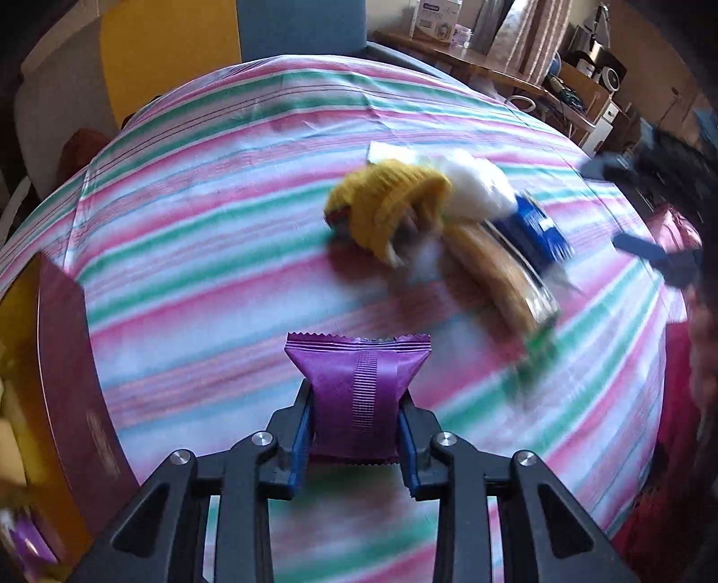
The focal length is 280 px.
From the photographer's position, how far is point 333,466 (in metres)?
0.117

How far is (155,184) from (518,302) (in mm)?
300

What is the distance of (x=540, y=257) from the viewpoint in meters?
0.169

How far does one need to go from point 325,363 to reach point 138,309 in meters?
0.134

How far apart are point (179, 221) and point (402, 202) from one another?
0.526ft

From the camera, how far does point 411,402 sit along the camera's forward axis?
98mm

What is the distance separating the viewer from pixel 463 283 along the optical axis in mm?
171

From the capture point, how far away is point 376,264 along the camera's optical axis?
0.556ft

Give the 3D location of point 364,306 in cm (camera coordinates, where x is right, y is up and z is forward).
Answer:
(0.7, 0.4, 15.7)

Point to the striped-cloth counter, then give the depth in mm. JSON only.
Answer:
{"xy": [202, 251], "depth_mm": 160}

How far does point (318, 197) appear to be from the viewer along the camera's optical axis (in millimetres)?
190

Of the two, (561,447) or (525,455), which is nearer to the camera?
(525,455)

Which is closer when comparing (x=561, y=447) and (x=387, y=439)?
(x=387, y=439)

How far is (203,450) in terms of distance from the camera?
11.1cm

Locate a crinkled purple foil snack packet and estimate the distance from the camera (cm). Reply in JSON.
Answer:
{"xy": [357, 386], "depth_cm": 9.3}

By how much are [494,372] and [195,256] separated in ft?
0.664

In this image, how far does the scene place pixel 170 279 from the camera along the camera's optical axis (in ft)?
0.487

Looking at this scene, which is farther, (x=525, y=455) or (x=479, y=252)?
(x=479, y=252)

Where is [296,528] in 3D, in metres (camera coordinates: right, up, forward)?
(-0.027, -0.103, 0.100)
